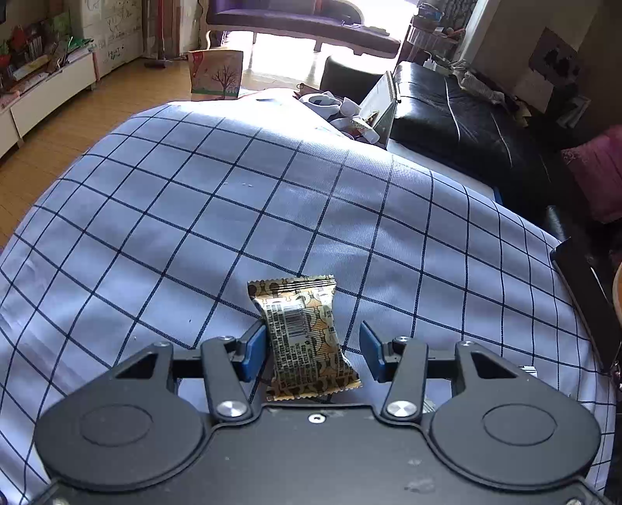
Depth estimate for the surface at (154,266), please. Answer: 17.0 cm
Locate the gold-and-brown snack packet and estimate the distance from the camera (centimetres). Answer: (304,334), 13.1 cm
